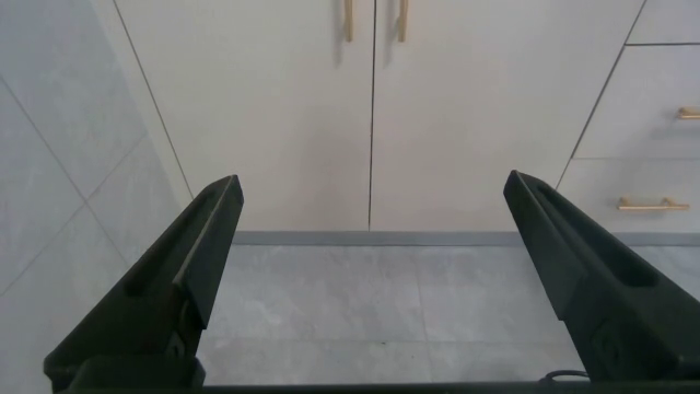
**the depth at the spot at pixel (576, 139)?**
It's roughly 700 millimetres from the lens.

**the depth at the spot at pixel (352, 366)?**
It's roughly 781 millimetres from the lens.

**the depth at the spot at pixel (86, 88)?**
It's roughly 549 millimetres from the lens.

**the depth at the spot at pixel (307, 171)?**
It's roughly 773 millimetres from the lens.

**the depth at the spot at pixel (120, 151)?**
It's roughly 631 millimetres from the lens.

